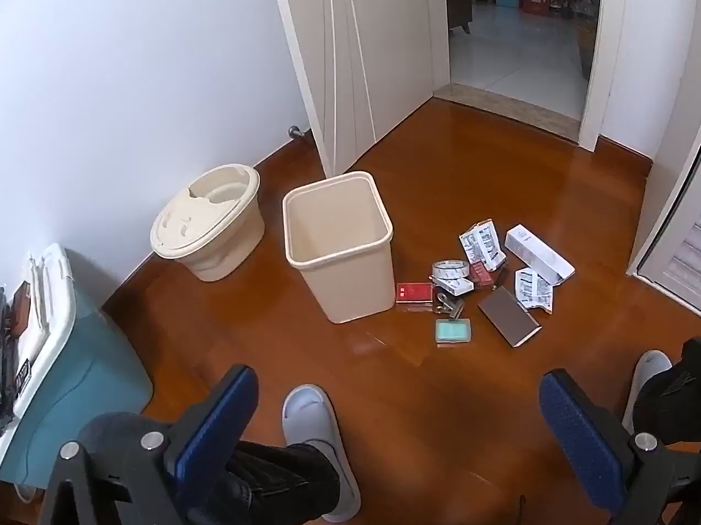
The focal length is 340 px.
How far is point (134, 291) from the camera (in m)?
0.934
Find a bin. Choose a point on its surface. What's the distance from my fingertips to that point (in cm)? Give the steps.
Where the fingertips would meet: pixel (393, 360), depth ≈ 13.1 cm
Bin: pixel (336, 223), depth ≈ 84.7 cm
Ahead = object depth - fingertip depth = 84.7 - 13.1 = 71.6 cm
Right of the fingertips ≈ -14.5 cm
Down from the fingertips ≈ -15.4 cm
Distance = √(ahead² + right² + down²) = √(71.6² + (-14.5)² + (-15.4)²) = 74.7 cm
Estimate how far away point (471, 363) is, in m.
0.736
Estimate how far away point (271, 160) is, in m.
1.213
